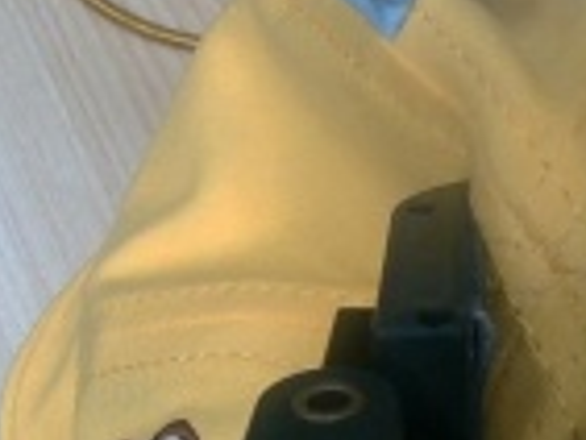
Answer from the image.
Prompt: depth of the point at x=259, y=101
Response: 13.5 cm

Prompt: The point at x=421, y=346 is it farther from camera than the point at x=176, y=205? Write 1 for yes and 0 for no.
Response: 0

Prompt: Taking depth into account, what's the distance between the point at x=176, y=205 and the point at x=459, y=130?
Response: 4.2 cm

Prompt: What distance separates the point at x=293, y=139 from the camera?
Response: 13.1 cm

